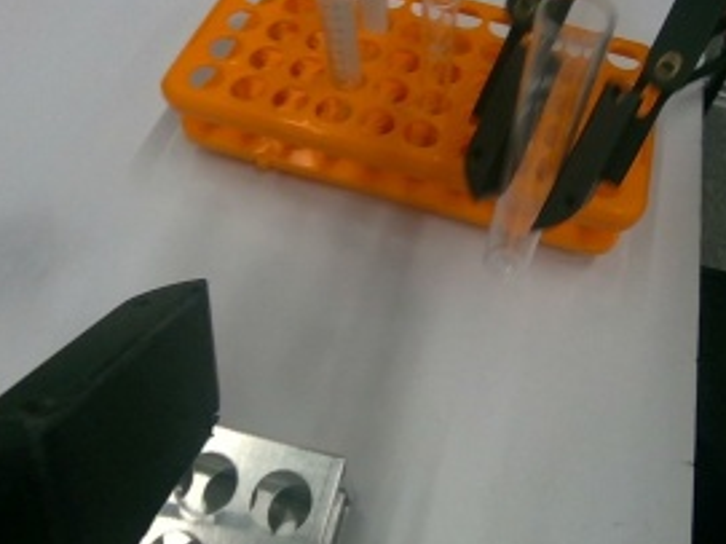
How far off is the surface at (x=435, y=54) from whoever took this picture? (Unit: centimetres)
30.2
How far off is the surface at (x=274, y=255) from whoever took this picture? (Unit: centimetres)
30.4
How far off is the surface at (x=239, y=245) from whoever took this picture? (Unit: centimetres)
30.8
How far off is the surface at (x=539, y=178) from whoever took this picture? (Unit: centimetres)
13.8
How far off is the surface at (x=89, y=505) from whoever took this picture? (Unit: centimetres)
6.7
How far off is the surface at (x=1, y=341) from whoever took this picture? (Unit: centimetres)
28.6
